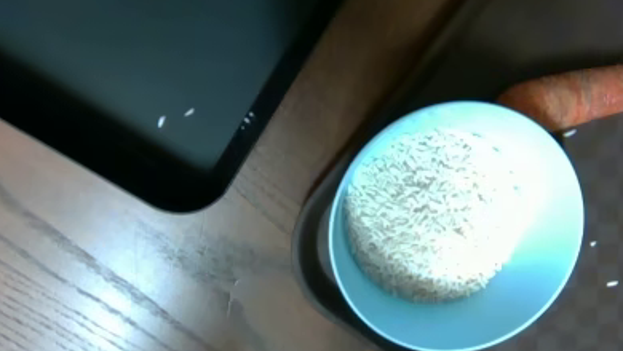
* **range to point (90, 334):** 0.28 m
* **point (315, 323) depth:** 0.29 m
* **point (456, 15) camera range:** 0.27 m
* **point (315, 323)–point (90, 307) distance:** 0.13 m
* **Distance (point (90, 334), point (446, 93)):** 0.23 m
